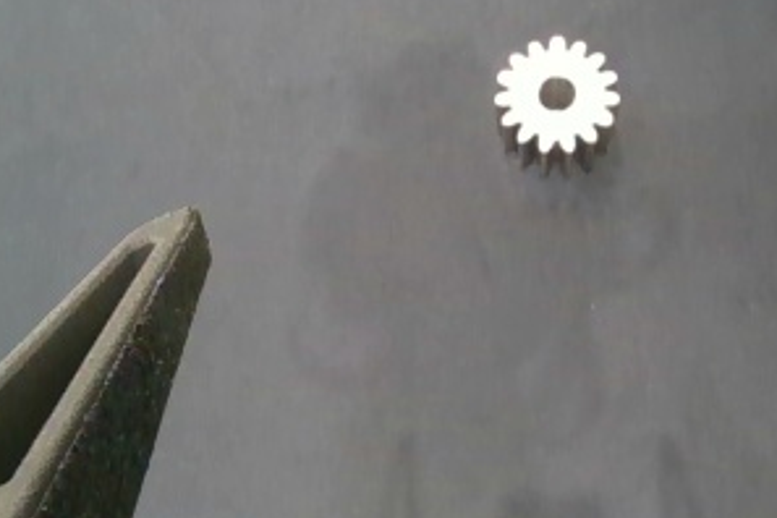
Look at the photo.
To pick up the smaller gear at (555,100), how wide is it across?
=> 4.7 centimeters
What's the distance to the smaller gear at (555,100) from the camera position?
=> 36.5 centimeters
